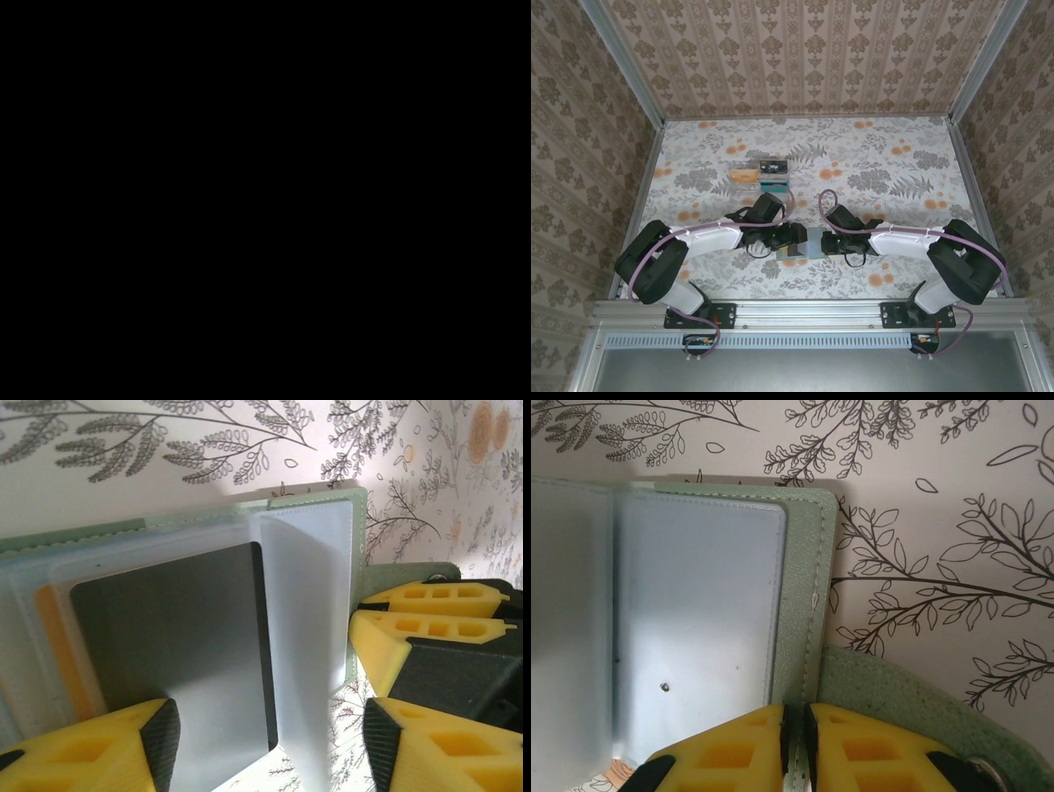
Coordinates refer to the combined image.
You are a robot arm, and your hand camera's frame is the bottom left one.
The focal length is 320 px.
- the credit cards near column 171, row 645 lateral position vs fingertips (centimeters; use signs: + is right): -3.1
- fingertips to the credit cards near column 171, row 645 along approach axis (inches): 0.5
